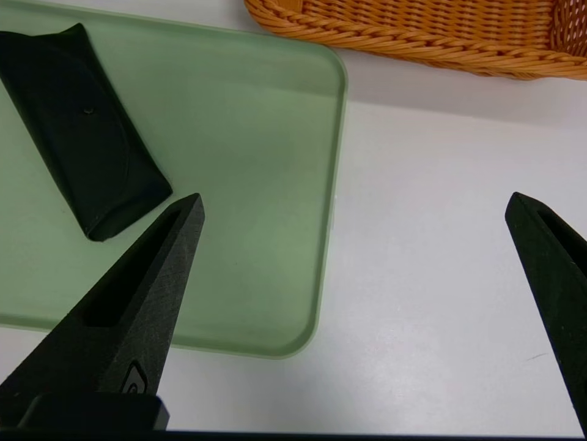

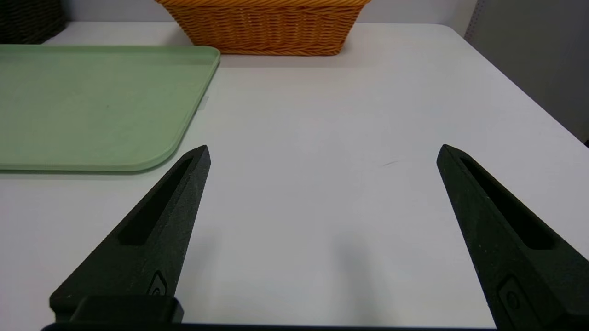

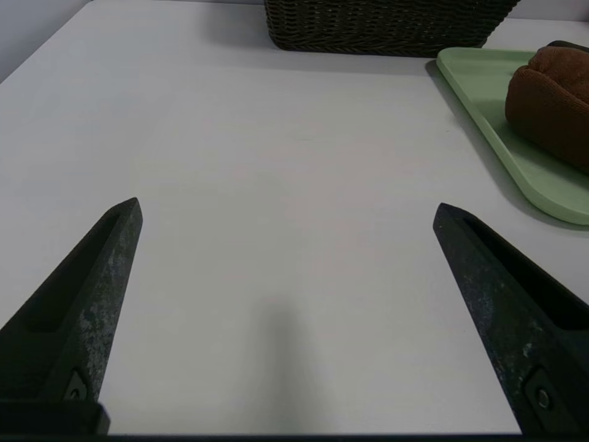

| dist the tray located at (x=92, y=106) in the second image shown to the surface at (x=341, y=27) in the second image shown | 330 mm. |
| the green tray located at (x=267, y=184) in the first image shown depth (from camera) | 349 mm. |
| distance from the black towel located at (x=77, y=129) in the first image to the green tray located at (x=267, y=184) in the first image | 153 mm. |
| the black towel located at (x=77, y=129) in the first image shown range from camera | 318 mm. |
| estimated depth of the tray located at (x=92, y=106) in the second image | 342 mm. |
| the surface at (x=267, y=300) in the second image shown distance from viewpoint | 183 mm. |
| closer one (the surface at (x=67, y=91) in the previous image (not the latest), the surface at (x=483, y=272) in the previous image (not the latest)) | The surface at (x=483, y=272) in the previous image (not the latest). |
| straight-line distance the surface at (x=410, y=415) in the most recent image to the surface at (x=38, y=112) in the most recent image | 341 mm. |
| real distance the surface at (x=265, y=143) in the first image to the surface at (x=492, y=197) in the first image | 210 mm. |
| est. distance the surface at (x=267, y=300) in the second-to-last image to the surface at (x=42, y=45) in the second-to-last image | 522 mm. |
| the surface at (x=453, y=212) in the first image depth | 346 mm. |
